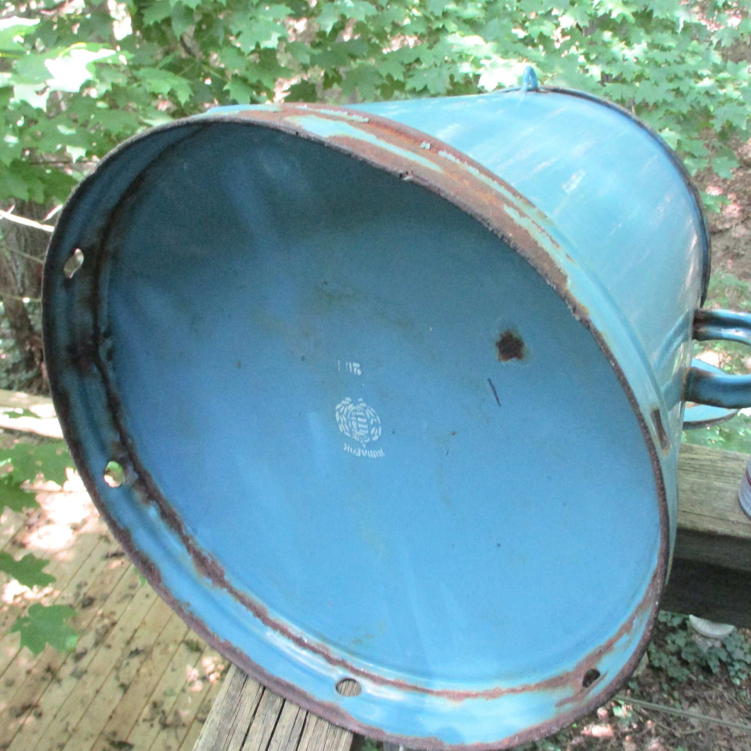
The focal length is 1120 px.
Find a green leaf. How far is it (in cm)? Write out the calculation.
Pixel: (47, 629)
Opposite edges: (13, 626), (77, 634)
Apparent size = √((77 - 13)² + (634 - 626)²) = 64 px
Real size ≈ 7.0 cm
Depth = focal length · real size / apparent size = 1120 · 7.0 / 64 = 122.5 cm
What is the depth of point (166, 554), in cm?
100.8
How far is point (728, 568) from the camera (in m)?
0.94
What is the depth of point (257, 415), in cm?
92.9
